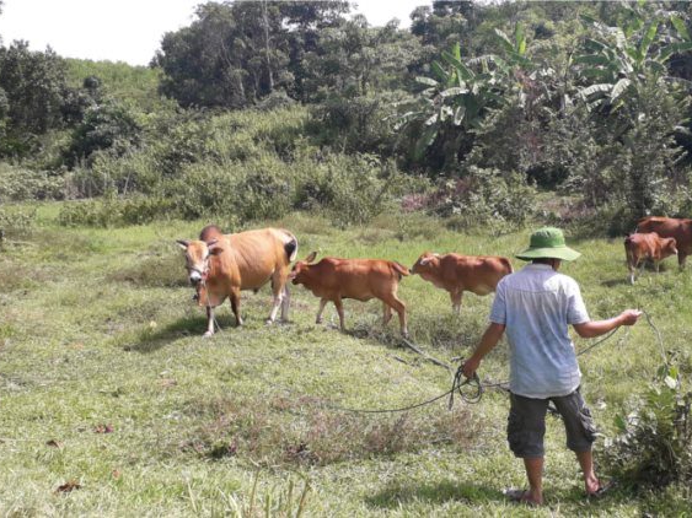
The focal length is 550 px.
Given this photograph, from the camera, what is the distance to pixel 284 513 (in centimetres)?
279

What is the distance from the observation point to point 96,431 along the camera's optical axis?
4.74m

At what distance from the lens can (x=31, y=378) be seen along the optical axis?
6.07m

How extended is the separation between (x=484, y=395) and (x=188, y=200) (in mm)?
15589

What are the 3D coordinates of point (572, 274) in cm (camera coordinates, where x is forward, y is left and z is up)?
(1165, -474, -32)

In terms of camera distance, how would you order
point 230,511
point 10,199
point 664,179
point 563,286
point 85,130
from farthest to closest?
point 85,130 > point 10,199 > point 664,179 > point 563,286 > point 230,511

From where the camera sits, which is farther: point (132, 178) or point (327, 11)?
point (327, 11)

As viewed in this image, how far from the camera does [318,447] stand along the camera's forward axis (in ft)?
14.8

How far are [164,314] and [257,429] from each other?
4769mm

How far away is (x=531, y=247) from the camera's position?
4.09m

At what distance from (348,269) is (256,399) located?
3.21m

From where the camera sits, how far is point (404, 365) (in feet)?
22.4

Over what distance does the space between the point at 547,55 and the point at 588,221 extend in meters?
13.6

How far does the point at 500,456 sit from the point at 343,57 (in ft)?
105

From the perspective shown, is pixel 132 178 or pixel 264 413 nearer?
pixel 264 413

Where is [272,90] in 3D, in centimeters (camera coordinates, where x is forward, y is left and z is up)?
(4019, 544, 1245)

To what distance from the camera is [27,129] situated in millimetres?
36864

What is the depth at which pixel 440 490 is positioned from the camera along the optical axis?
4.00 metres

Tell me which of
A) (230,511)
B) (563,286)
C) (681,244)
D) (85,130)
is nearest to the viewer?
(230,511)

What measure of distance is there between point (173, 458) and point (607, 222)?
14.4 m

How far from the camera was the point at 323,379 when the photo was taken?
5952mm

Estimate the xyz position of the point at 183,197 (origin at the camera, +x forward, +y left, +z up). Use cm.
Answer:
(1997, 597, 228)
